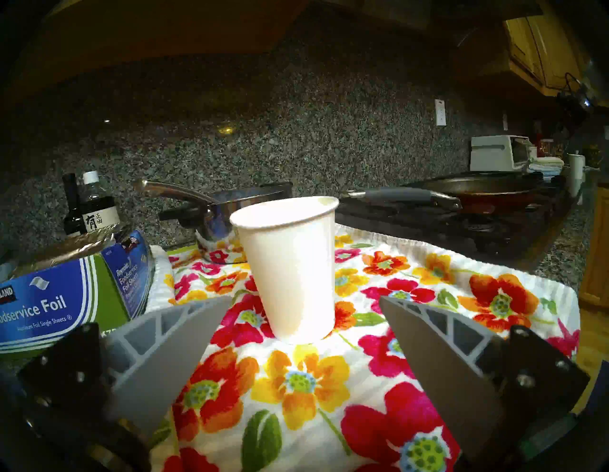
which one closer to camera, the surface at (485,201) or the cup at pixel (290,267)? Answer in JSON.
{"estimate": "cup at pixel (290,267)"}

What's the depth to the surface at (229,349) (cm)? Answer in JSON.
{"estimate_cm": 18.4}

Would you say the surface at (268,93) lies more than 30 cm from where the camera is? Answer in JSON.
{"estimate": true}

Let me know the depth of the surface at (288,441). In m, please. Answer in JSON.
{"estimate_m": 0.109}

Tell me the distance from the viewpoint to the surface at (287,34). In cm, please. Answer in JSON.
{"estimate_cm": 57.1}

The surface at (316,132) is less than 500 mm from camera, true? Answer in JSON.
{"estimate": false}

